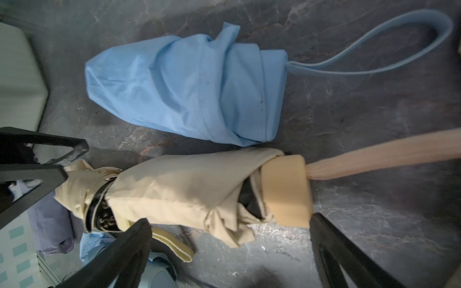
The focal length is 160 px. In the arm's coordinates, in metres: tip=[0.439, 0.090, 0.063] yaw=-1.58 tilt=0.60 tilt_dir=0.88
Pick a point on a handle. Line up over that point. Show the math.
Handle: at (416, 15)
Spot straight below the gripper: (234, 223)
Gap right in the picture ≈ 0.088 m
Gap up in the picture ≈ 0.114 m
Picture right, in the arm's axes = (cos(yaw), sin(yaw)) = (cos(-1.58), sin(-1.58)) = (-0.009, -1.000)
Picture up, in the arm's axes = (-sin(yaw), cos(yaw)) = (1.000, -0.009)
Move = gap right · picture right + gap up · picture up = 0.088 · (-0.009, -1.000) + 0.114 · (1.000, -0.009) = (0.113, -0.089) m
Target = tip + move = (0.439, 0.090) + (0.113, -0.089) = (0.552, 0.001) m
Distance to move = √(0.113² + (-0.089)²) = 0.144 m
Already lined up (within 0.02 m)? 0.144 ≥ 0.02, so no
